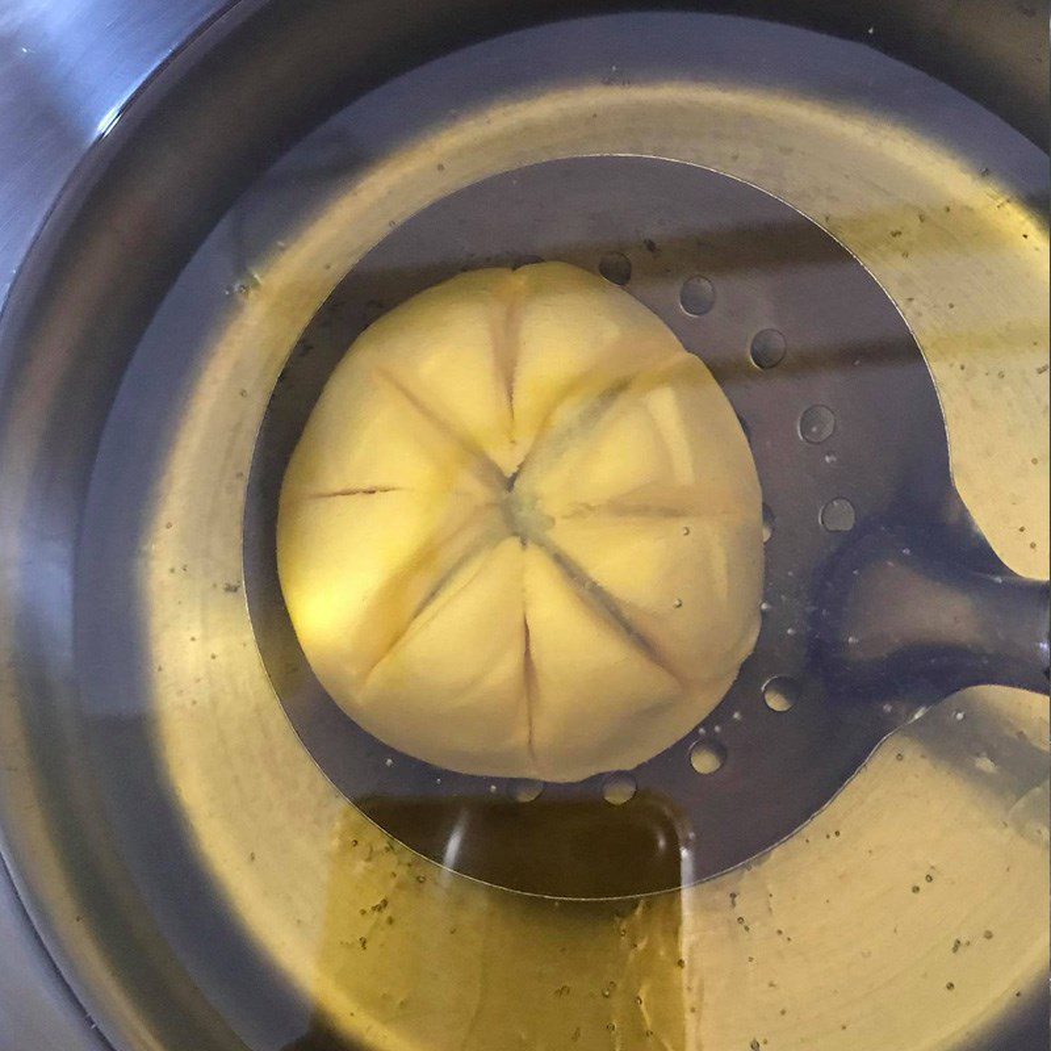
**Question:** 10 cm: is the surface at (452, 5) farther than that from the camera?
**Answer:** Yes.

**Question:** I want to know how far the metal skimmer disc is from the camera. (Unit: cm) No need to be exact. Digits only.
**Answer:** 21

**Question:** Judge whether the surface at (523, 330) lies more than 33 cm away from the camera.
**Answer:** No.

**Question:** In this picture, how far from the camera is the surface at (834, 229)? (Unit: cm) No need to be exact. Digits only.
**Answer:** 22

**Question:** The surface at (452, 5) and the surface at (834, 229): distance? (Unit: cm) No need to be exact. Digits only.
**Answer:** 6

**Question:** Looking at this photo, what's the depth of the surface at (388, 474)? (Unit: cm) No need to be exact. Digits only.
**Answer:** 20

